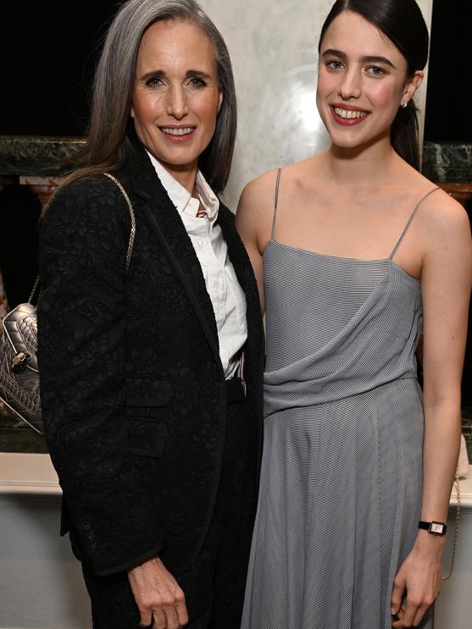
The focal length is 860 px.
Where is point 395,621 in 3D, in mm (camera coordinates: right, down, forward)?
(386, 746, 2087)

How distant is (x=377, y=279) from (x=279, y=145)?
0.90 metres

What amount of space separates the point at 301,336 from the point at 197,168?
0.48 meters

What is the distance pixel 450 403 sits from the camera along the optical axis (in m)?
2.02

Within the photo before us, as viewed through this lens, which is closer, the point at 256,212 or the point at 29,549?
the point at 256,212

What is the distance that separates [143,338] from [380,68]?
0.83 m

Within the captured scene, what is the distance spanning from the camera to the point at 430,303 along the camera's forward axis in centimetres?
199

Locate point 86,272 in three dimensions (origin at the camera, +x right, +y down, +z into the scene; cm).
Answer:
(-29, -8, 167)

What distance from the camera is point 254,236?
2256mm

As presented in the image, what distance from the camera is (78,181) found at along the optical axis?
1746 mm

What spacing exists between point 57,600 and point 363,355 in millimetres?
1703

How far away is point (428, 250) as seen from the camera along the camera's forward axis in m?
1.99

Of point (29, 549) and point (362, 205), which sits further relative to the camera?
point (29, 549)

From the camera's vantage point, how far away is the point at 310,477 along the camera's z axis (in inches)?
82.0

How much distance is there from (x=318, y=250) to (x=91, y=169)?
1.96 ft

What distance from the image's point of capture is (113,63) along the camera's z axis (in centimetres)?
188

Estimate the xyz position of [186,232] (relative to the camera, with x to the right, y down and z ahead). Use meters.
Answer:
(-0.11, -0.18, 1.86)

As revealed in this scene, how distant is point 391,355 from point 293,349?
24 cm

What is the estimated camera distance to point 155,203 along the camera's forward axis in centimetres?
183

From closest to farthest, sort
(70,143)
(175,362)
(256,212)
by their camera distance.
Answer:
(175,362) → (256,212) → (70,143)

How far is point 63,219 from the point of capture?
5.53 ft

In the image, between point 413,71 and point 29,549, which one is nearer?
point 413,71

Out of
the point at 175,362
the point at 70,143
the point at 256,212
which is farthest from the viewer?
the point at 70,143
